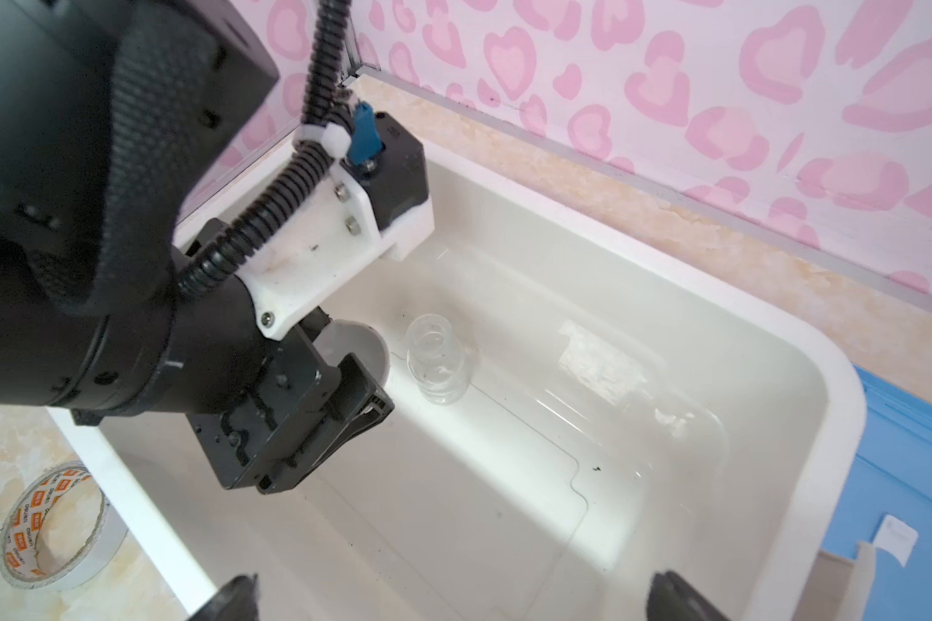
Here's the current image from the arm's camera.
<question>I need the distance between the fingertips and the white tub at (597, 413). Reply in plain English.</question>
<answer>Distance is 24.5 cm.</answer>
<question>Tell me the gap between the fingertips and the tape roll at (23, 573). Reply in plain English.</question>
<answer>Looks like 41.7 cm.</answer>
